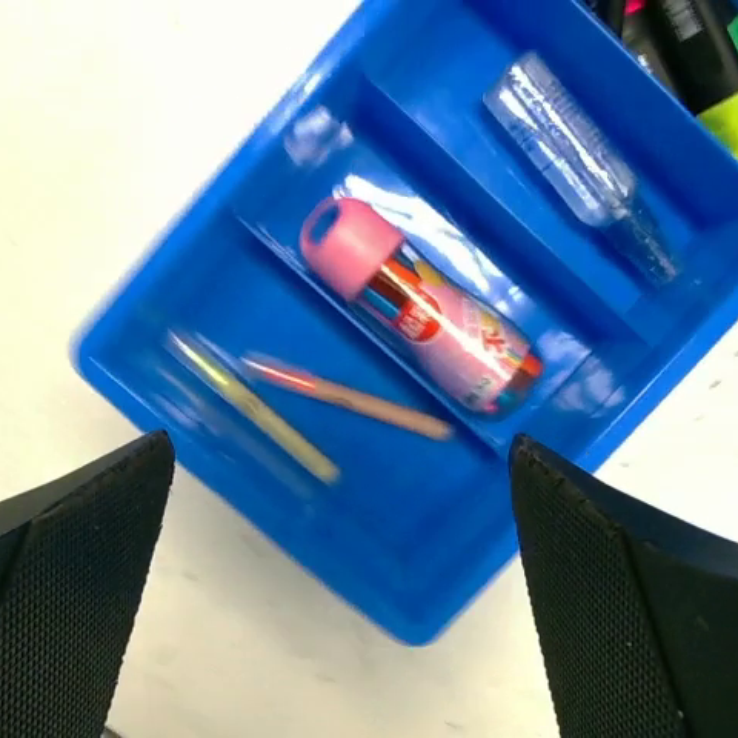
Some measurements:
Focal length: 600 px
Measured against the claw, the highlighters near (711, 69) lie right.
The forward distance from the fingertips along the tool axis to the pink pencil container near (418, 308) is 0.123 m.
The separation between the fingertips and the thin pink pen near (349, 397) measures 0.177 m.
Projected onto the approach axis, the distance from the fingertips to the highlighters near (711, 69) comes to 0.217 m.
The pink pencil container near (418, 308) is positioned to the gripper's right.
Along where the gripper points, the separation between its tips and the thin yellow pen near (257, 408) is 0.111 m.
